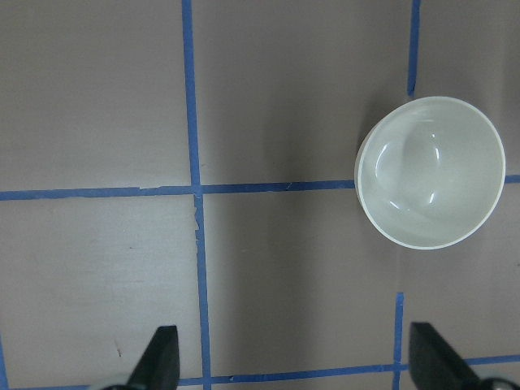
1. Compute the up-down displacement of the bowl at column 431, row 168 from the gripper's pointing axis in the gripper's own frame. Measure in cm.
Up 5.8 centimeters.
2. If we only count the gripper's forward direction, how far is the bowl from the fingertips in cm?
28.4 centimeters.
